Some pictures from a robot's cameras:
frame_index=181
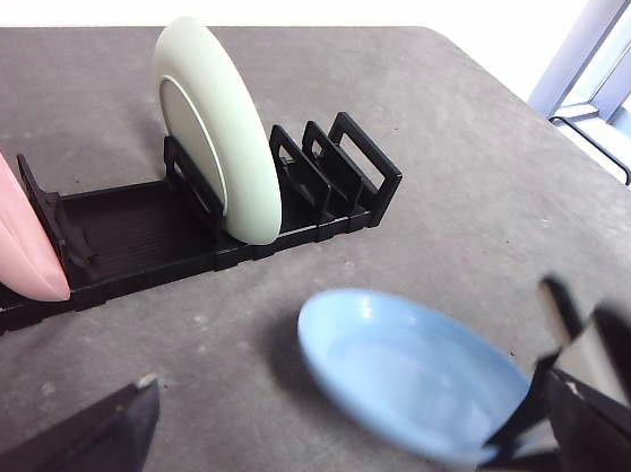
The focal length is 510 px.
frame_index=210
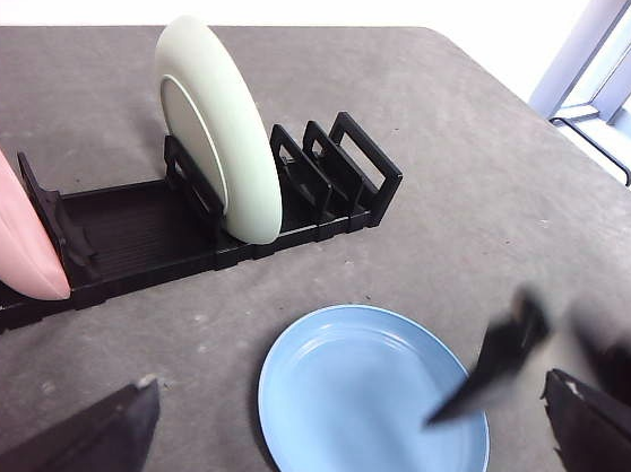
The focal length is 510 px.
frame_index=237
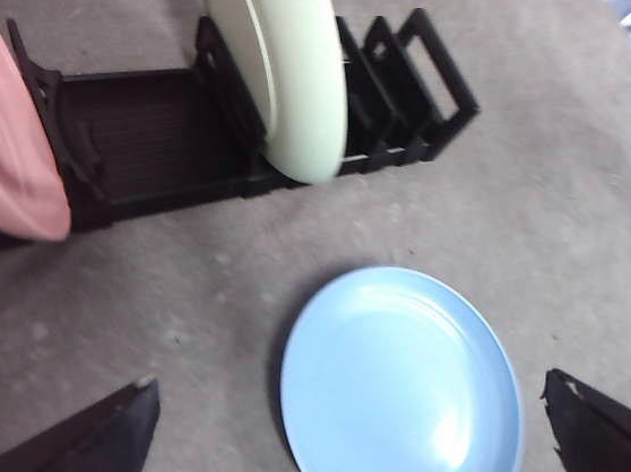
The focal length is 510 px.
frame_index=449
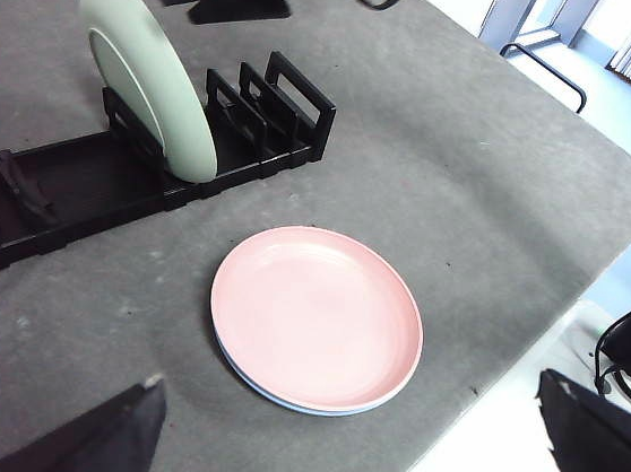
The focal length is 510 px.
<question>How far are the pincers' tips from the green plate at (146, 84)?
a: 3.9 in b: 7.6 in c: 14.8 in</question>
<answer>c</answer>
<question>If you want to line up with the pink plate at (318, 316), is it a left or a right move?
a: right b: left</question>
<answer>b</answer>
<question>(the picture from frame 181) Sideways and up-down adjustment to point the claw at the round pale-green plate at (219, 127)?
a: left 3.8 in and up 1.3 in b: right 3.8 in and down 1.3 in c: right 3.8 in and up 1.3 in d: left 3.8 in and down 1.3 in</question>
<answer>a</answer>
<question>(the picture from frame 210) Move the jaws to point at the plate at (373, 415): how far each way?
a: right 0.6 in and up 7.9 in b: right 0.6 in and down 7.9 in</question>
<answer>b</answer>
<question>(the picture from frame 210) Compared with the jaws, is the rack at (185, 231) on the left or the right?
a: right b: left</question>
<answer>b</answer>
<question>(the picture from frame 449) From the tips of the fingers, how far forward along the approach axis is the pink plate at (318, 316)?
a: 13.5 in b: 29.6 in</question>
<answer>a</answer>
